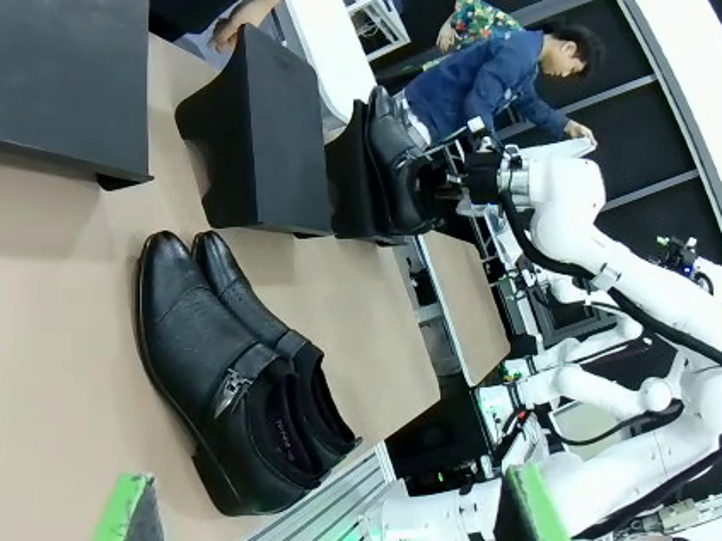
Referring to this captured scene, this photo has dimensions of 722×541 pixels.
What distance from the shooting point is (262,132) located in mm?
691

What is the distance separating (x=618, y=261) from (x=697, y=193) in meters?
4.403

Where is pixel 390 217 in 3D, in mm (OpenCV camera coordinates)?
(51, -92, 1076)

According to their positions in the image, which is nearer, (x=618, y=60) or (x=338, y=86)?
(x=338, y=86)

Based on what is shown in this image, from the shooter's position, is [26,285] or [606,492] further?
[606,492]

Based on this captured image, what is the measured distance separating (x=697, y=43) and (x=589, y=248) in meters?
4.542

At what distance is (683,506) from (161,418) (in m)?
5.042

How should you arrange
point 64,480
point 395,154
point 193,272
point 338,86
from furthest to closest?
1. point 338,86
2. point 395,154
3. point 193,272
4. point 64,480

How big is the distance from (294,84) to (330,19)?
1.083m

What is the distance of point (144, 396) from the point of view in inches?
19.31

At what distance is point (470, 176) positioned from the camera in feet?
3.449

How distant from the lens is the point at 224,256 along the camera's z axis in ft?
2.011

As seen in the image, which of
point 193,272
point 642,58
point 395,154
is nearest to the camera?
point 193,272

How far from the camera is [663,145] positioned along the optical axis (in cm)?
470.3

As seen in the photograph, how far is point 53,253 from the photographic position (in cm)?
44.9

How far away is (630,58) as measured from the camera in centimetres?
479.5

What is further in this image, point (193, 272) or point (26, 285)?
point (193, 272)

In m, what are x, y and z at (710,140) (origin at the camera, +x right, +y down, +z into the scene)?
(2.773, -1.063, 4.312)

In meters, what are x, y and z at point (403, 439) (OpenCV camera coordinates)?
(0.164, 0.632, 2.263)

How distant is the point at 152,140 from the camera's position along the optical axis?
2.106 feet

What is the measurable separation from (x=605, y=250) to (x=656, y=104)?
179.04 inches

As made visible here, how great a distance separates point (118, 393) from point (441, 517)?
2.538 feet

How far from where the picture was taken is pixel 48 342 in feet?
1.360
